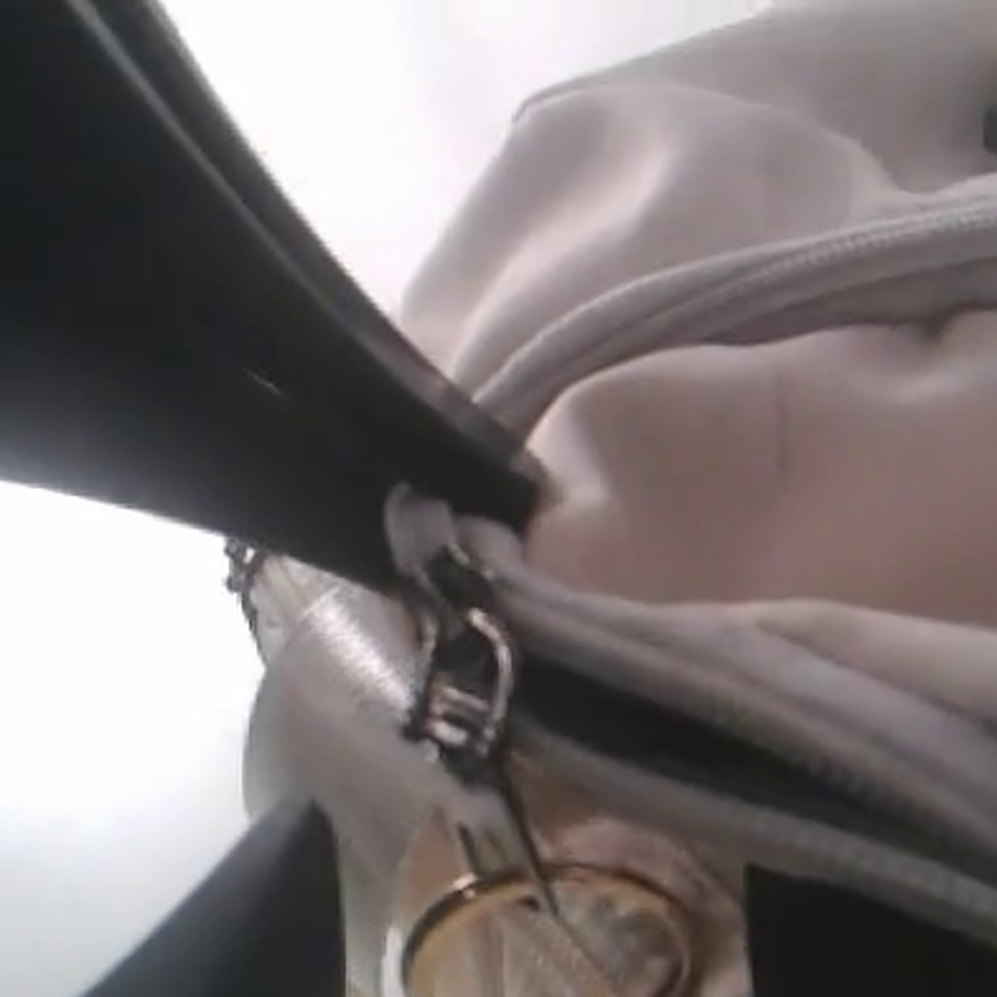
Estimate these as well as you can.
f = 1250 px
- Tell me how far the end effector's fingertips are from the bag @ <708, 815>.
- The distance from the fingertips to the bag @ <708, 815> is 0.035 m.
